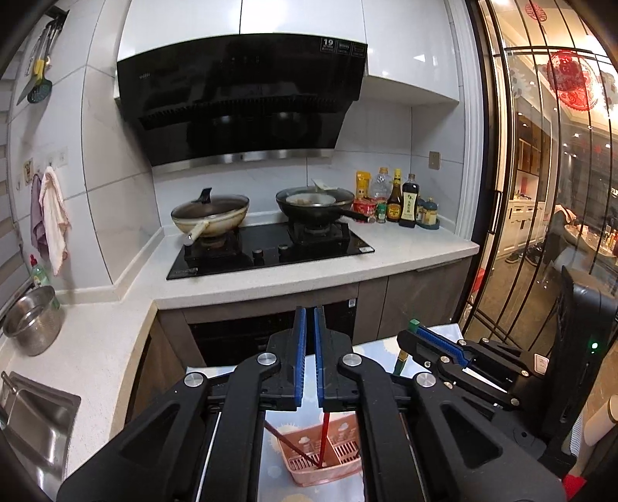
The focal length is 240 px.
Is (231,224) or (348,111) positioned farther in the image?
(348,111)

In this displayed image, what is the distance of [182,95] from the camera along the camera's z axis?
1.948 feet

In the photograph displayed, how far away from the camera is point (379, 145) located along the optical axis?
1.208 meters

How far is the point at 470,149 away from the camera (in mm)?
827

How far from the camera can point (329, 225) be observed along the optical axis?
100.0cm

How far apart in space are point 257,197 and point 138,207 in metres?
0.585

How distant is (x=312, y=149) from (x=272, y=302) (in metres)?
0.740

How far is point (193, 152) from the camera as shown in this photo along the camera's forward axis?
0.902 metres

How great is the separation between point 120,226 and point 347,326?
36.09 inches

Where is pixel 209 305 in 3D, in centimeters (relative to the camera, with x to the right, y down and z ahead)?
(-30.6, 16.6, 66.6)

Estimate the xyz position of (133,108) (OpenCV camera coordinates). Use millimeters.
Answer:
(-619, -501, 549)

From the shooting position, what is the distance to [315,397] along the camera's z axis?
40.5cm

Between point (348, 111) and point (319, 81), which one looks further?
point (348, 111)

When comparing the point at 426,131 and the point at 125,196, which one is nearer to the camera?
the point at 125,196

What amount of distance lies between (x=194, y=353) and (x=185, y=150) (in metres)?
0.838

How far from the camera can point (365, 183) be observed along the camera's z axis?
1.229m

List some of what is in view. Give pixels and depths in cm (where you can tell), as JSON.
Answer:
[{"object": "pink utensil basket", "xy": [328, 462]}, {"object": "counter", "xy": [270, 281], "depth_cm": 70.3}, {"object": "steel pot", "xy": [33, 321]}]

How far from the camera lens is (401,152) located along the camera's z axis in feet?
4.122
